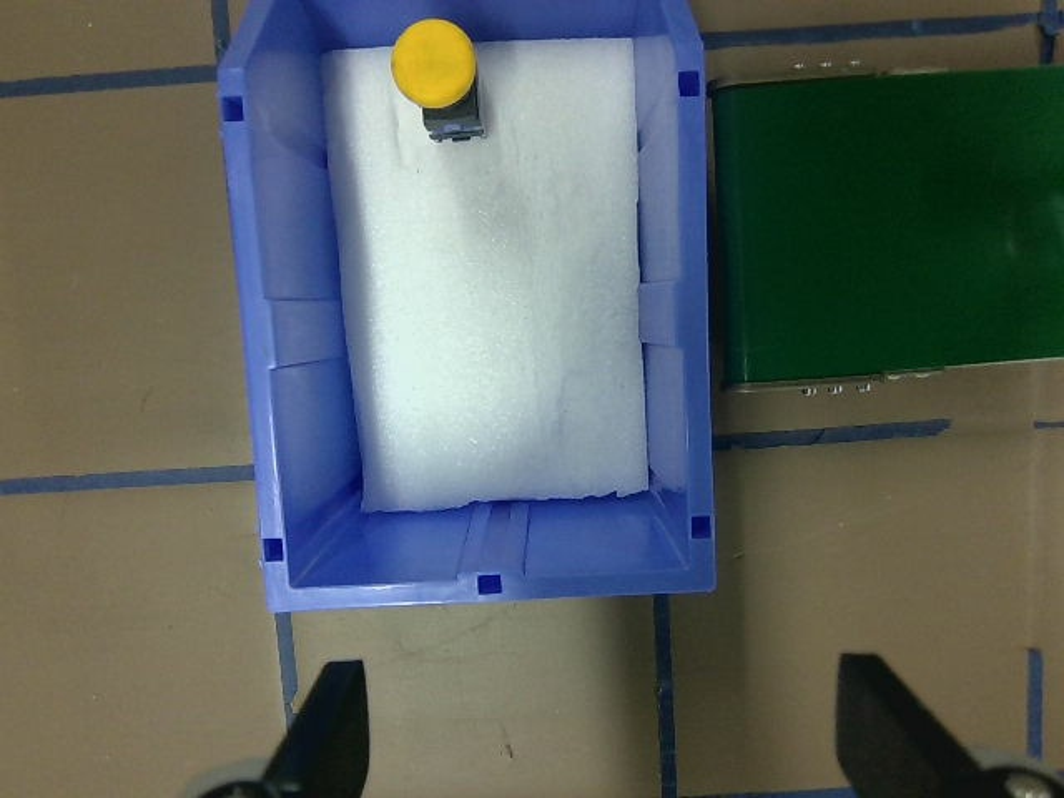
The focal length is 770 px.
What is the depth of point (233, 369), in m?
0.466
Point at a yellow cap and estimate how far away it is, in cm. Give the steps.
Pixel: (434, 59)
Edges: (399, 40), (470, 87)
Size in pixels = √((470 − 399)² + (87 − 40)²) = 85 px
Actual size ≈ 3.7 cm
Depth = focal length × actual size ÷ size in pixels = 770 × 3.7 ÷ 85 = 33.5 cm
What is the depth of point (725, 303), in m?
0.399
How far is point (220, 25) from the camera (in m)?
0.444
